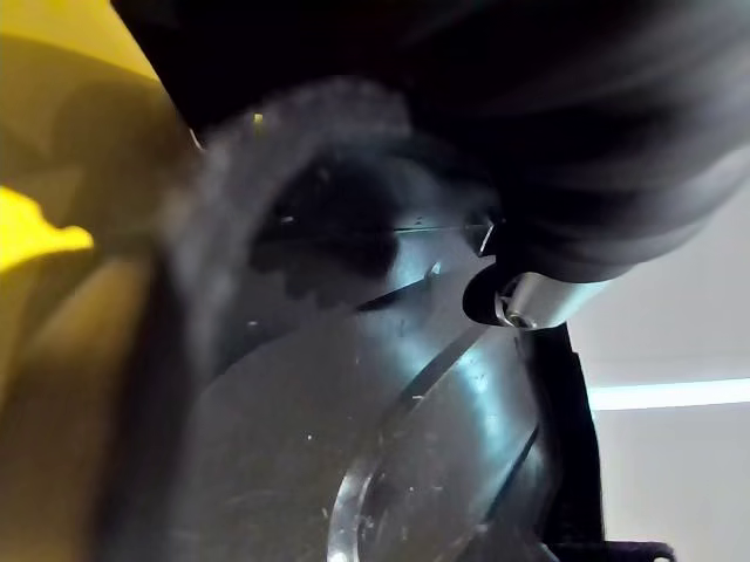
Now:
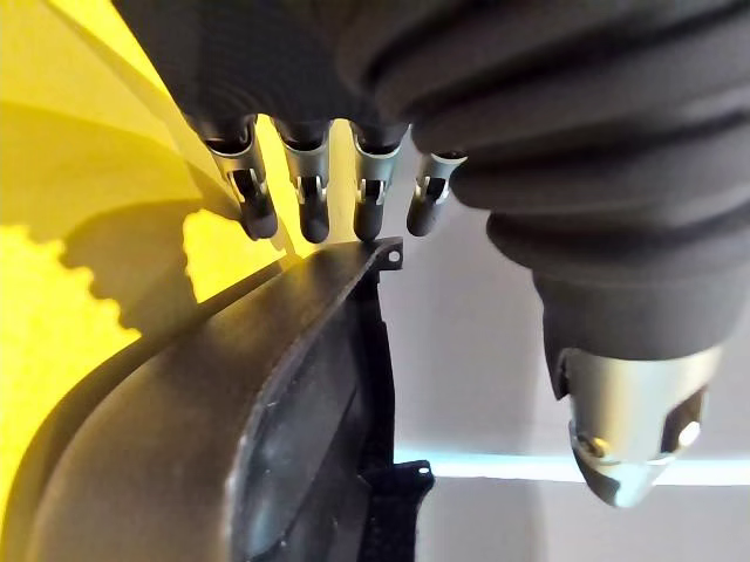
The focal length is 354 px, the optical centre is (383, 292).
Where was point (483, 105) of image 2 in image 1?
on the gripper
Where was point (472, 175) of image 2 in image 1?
on the gripper
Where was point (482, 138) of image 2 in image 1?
on the gripper
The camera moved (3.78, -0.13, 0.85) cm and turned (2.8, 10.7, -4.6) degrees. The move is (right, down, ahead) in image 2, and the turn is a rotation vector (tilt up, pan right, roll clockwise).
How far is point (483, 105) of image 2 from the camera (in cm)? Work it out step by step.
Match in image 1: it moves with the camera, so can't triangulate
Estimated depth ≈ 5.6 cm
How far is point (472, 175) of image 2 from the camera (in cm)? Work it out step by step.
Match in image 1: it moves with the camera, so can't triangulate
Estimated depth ≈ 7.3 cm
